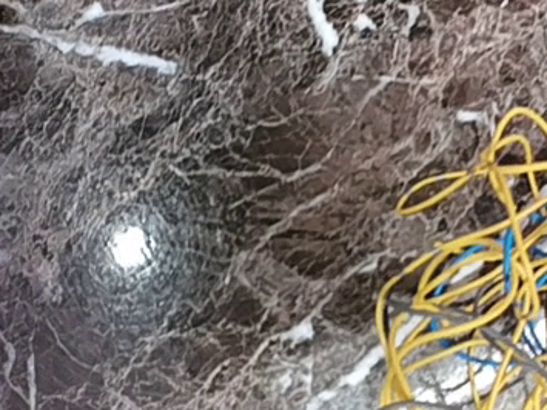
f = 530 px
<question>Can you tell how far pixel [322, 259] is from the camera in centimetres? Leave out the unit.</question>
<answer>17.8</answer>
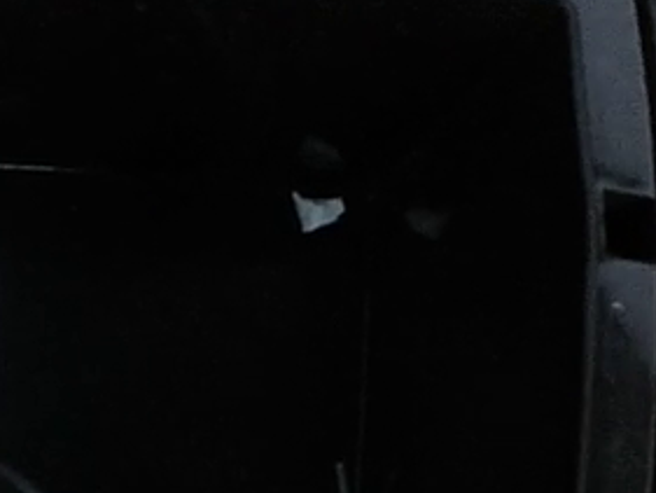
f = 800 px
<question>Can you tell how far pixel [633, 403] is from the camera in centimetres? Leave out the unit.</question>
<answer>7.5</answer>
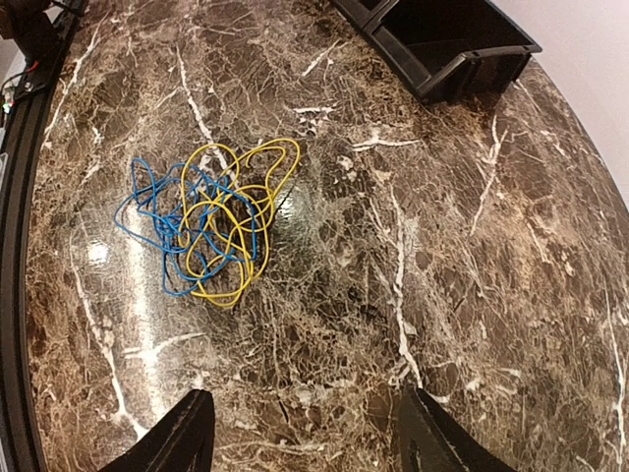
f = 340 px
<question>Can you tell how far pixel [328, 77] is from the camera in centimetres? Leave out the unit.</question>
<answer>34.4</answer>
